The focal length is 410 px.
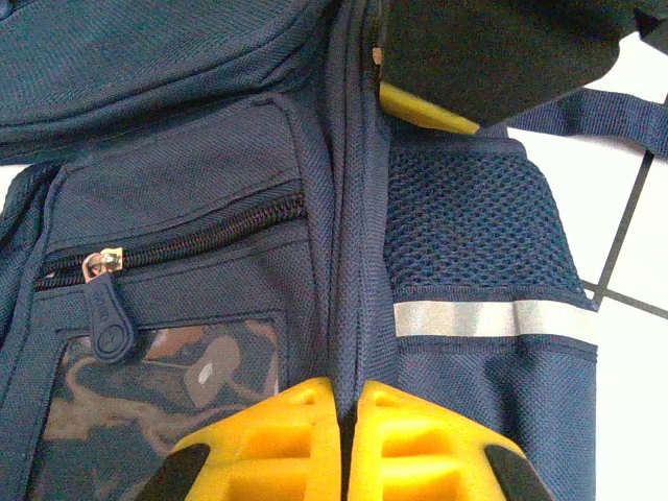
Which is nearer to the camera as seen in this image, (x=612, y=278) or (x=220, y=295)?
(x=220, y=295)

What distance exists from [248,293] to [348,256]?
0.154 ft

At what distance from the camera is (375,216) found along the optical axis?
10.9 cm

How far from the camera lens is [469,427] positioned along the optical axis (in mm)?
70

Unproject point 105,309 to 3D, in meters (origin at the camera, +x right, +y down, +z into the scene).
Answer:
(-0.079, 0.020, 0.143)

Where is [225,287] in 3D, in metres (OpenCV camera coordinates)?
(-0.035, 0.011, 0.135)

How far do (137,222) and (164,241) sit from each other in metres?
0.015

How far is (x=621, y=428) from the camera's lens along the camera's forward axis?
0.160 meters

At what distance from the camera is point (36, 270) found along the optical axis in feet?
0.518

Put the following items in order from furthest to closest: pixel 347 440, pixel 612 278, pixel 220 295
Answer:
pixel 612 278 > pixel 220 295 > pixel 347 440

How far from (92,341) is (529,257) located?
14.8 cm

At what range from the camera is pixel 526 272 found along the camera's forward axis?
12.4 cm

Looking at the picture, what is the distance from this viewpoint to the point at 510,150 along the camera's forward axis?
14.0 cm

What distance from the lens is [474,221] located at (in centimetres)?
13.1

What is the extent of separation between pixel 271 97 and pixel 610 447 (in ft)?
0.601

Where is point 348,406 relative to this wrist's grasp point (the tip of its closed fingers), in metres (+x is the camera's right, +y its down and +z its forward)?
(0.002, -0.005, -0.014)

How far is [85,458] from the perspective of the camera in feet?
0.458

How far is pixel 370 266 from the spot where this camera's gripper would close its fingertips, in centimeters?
3.3

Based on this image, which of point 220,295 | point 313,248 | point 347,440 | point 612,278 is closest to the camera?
point 347,440

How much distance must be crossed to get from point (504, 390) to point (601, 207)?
122 mm

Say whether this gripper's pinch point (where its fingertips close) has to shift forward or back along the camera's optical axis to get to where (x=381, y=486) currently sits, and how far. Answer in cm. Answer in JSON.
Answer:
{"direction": "back", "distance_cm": 3.8}

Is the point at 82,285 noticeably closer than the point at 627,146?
Yes

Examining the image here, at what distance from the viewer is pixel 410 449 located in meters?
0.073

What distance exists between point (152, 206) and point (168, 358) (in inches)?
2.16

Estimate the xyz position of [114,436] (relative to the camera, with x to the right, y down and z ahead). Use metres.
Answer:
(-0.074, 0.062, 0.139)

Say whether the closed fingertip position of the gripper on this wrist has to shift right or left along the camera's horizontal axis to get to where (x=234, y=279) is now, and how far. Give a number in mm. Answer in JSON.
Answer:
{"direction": "left", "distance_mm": 33}

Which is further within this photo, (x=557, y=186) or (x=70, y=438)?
(x=557, y=186)
